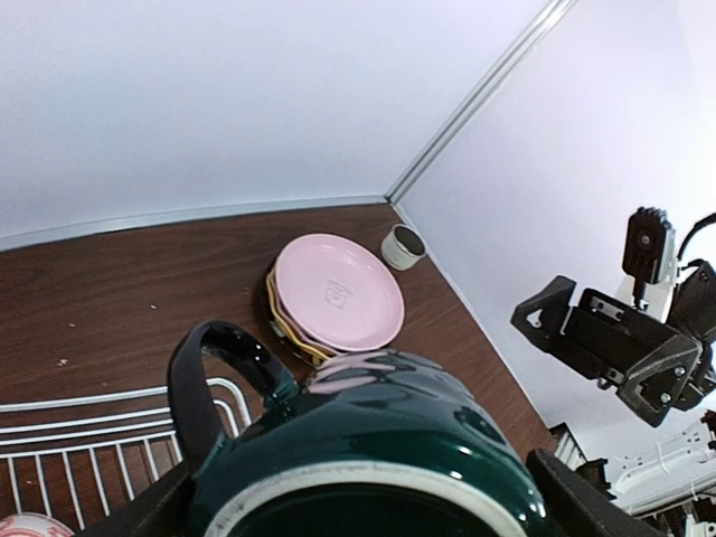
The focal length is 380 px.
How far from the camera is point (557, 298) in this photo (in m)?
0.27

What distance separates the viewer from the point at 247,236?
59.4 centimetres

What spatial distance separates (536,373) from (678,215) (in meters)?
0.47

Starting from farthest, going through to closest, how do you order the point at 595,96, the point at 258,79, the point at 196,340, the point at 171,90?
1. the point at 595,96
2. the point at 258,79
3. the point at 171,90
4. the point at 196,340

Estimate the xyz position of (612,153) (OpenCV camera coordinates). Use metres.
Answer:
(0.475, -0.245, 0.598)

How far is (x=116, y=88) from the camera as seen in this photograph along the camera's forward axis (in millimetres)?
323

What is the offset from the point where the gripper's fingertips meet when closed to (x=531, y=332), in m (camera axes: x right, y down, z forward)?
(0.128, -0.011, 0.182)

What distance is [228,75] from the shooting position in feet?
1.33

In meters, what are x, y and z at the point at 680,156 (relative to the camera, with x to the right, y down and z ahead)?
(0.582, -0.230, 0.508)

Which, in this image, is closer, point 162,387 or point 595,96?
point 162,387

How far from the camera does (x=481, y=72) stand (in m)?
0.70

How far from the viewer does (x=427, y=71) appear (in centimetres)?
61.4

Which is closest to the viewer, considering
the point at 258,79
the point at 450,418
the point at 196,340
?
the point at 450,418

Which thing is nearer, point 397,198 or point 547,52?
point 547,52

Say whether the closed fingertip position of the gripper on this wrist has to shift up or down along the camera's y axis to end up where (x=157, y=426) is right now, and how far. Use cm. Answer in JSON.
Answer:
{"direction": "down", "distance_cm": 10.9}

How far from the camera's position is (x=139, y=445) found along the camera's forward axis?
32.6 cm

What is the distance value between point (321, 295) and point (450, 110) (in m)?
0.52

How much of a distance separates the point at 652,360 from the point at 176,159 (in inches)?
22.52

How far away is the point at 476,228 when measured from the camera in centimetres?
83.1

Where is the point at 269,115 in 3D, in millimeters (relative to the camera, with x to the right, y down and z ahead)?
(-146, -242, 508)

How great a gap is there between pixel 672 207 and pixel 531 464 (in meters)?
0.72

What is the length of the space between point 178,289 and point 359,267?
277mm

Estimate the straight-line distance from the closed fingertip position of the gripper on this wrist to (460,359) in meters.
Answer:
0.64

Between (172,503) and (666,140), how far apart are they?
2.678ft

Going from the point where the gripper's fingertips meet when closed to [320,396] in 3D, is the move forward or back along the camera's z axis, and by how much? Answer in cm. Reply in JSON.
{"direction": "back", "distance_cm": 1.7}

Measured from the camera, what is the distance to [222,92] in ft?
1.39

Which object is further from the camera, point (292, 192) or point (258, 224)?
point (292, 192)
